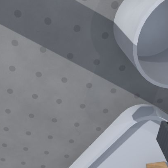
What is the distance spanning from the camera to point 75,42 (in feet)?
0.72

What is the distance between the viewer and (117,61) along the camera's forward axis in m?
0.23

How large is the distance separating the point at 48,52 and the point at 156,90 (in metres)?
0.15

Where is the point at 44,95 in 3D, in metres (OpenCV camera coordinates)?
(-0.054, 0.016, 0.252)

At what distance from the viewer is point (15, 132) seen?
0.28m

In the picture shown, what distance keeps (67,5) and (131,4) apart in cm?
6.9

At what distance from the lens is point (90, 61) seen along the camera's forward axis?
0.764 ft

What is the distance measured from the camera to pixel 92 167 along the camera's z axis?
0.32m

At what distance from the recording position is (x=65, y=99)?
0.26 m

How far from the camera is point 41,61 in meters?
0.23

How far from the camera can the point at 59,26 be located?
0.21 metres

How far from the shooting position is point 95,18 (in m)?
0.21

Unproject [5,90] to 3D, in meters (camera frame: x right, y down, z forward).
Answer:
(-0.106, 0.009, 0.245)

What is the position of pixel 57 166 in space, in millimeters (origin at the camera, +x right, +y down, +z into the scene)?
(-45, 140, 316)
